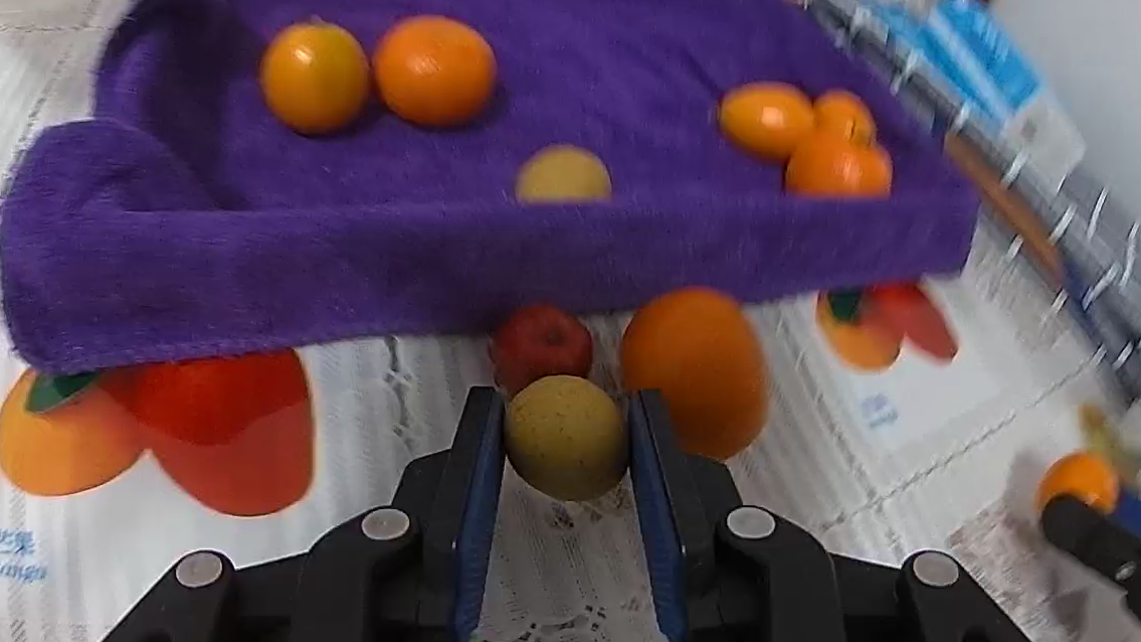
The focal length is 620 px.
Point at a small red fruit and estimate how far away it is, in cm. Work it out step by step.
Position in the image: (537, 343)
Edges: (491, 359), (588, 333)
Span in pixels = √((588 - 491)² + (359 - 333)²) = 100 px
Real span ≈ 2.3 cm
Depth = focal length · real span / span in pixels = 620 · 2.3 / 100 = 14.3 cm
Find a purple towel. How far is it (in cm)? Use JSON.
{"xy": [174, 225], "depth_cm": 10.5}
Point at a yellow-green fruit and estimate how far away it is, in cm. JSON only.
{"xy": [565, 425], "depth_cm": 10.9}
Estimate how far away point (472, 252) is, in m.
0.137
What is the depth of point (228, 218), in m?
0.112
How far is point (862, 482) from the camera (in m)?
0.161
